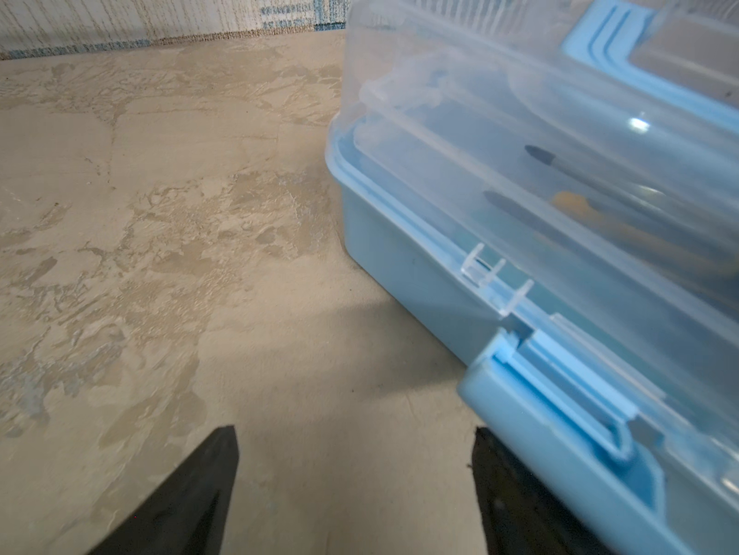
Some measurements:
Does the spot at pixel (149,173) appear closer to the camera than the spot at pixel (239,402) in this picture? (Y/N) N.
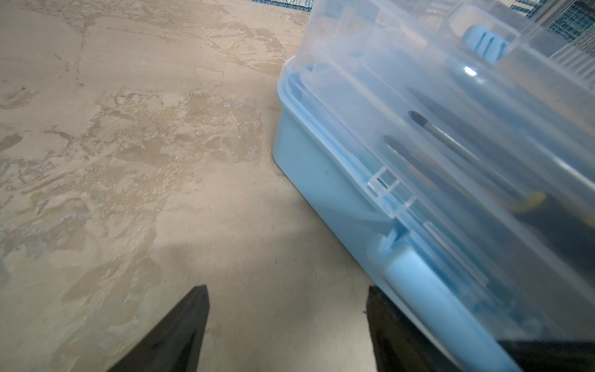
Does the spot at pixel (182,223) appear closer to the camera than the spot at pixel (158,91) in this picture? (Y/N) Y.
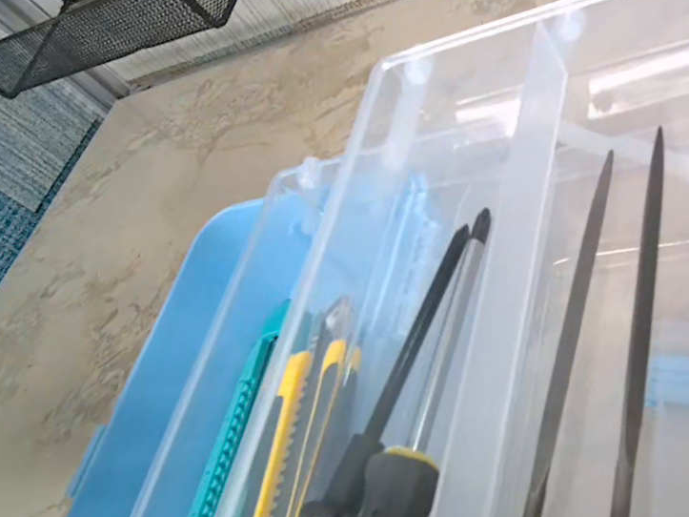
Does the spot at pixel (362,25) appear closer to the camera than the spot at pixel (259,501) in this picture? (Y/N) N.
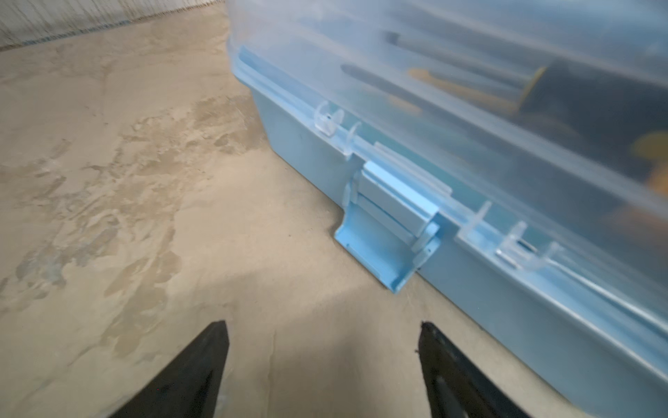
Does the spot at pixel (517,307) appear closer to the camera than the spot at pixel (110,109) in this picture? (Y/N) Y.
